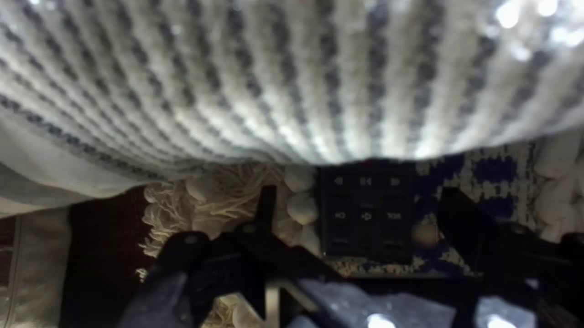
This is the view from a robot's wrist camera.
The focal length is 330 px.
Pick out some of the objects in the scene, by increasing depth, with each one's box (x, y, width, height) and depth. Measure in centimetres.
- striped knit cushion: [0, 0, 584, 181], 6.7 cm
- woven fringed rug: [141, 143, 397, 185], 16.8 cm
- black remote control: [317, 160, 98, 104], 17.2 cm

